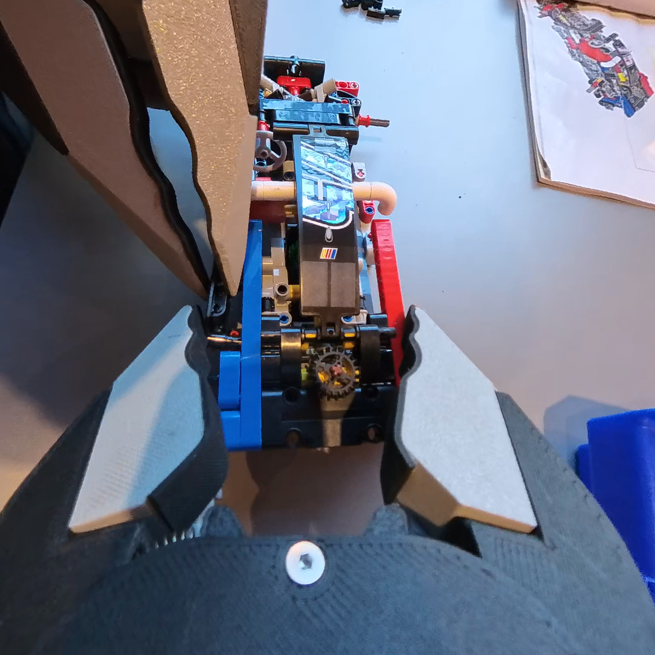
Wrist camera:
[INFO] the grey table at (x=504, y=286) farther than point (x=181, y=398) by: 143 millimetres
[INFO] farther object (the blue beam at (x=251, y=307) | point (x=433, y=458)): the blue beam at (x=251, y=307)
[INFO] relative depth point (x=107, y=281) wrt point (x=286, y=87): -27 millimetres
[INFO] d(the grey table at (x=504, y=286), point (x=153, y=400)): 220 millimetres
